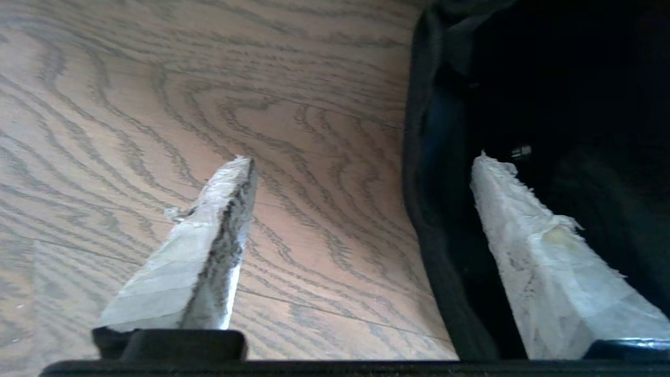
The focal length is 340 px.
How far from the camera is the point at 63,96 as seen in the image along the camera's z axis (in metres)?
0.196

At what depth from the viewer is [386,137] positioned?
197mm

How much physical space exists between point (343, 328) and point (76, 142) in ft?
0.681

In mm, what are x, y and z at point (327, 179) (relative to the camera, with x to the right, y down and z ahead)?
(-5, -7, 205)

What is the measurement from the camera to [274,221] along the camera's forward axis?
0.213 meters

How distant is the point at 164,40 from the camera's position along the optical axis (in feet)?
0.612

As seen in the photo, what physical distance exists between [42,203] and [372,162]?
0.698 ft

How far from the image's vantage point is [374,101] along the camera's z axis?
192 mm

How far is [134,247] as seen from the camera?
0.726 feet

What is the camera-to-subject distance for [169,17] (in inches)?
7.23

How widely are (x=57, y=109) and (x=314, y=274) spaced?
186 mm

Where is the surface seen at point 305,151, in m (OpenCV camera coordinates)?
(-0.018, -0.024, 0.200)

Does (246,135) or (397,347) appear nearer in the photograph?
(246,135)

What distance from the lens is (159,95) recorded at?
195 millimetres

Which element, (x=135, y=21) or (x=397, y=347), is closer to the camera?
(x=135, y=21)

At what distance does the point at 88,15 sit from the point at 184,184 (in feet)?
0.346

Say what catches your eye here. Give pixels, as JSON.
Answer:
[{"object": "dark bag wall", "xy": [434, 209]}]

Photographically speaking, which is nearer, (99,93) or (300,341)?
(99,93)
